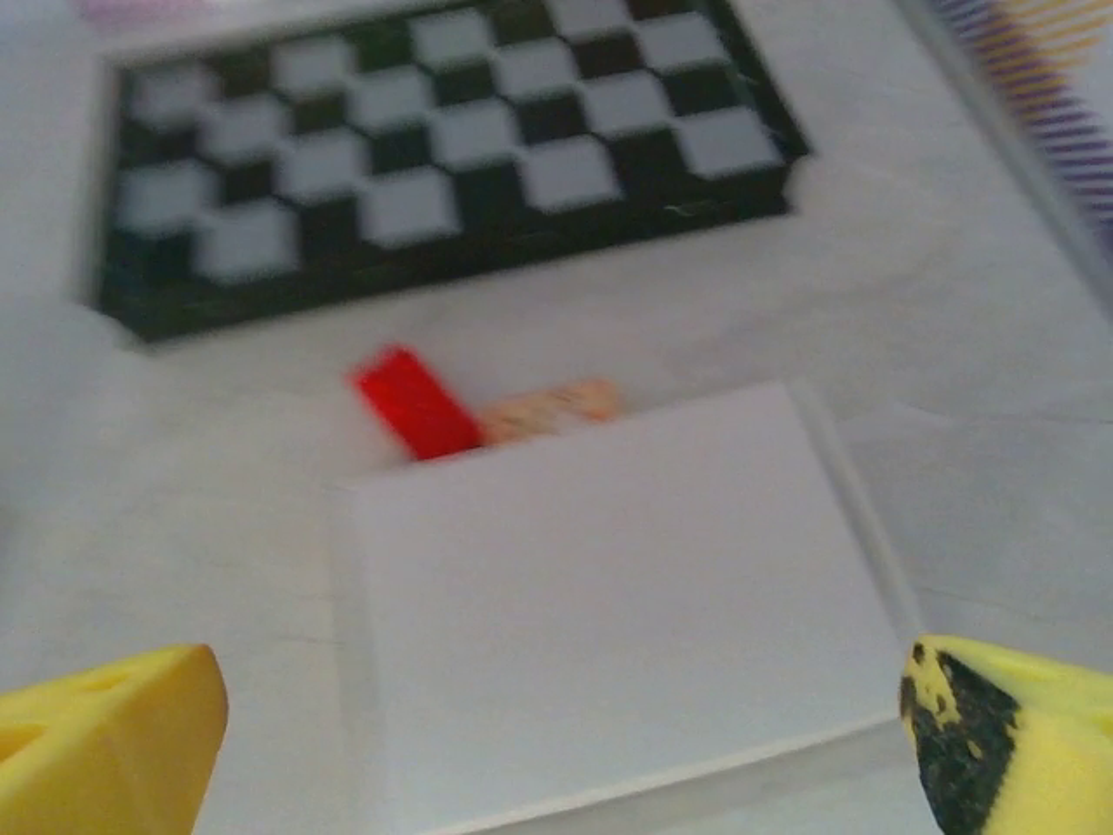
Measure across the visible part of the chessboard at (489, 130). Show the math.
True size: about 35.6 cm
Edge pixels: (100, 209), (769, 75)
Size in the image = sqrt((769 - 100)^2 + (209 - 75)^2) = 682 px
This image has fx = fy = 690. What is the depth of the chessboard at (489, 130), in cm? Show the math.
Depth = focal length * true size / size in the image = 690 * 35.6 / 682 = 36.0 cm
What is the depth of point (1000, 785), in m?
0.07
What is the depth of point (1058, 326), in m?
0.32
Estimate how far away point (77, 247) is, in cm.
39.4
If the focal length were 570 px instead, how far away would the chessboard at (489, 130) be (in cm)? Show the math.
Depth = focal length * true size / size in the image = 570 * 35.6 / 682 = 29.8 cm
